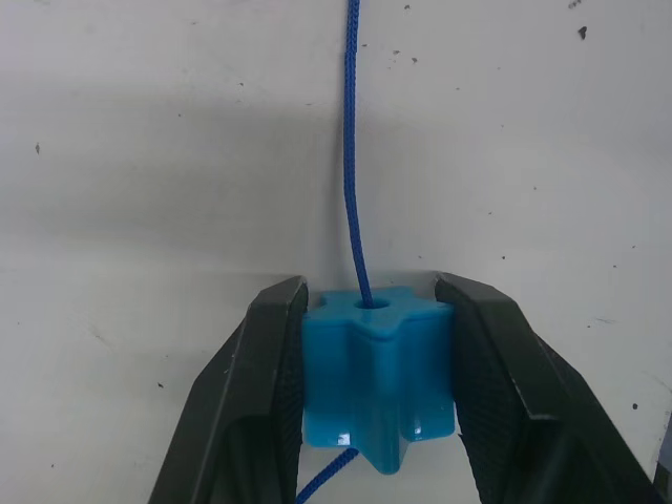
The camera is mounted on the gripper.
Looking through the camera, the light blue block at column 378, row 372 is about 7.6 centimetres away.
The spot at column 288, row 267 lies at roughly 10.3 centimetres from the camera.
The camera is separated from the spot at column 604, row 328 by 10.8 centimetres.
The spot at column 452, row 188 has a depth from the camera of 10.1 centimetres.
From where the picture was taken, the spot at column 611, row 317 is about 10.8 centimetres away.
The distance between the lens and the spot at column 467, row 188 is 10.1 centimetres.
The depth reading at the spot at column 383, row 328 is 7.7 centimetres.
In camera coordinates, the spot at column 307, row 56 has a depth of 9.4 centimetres.
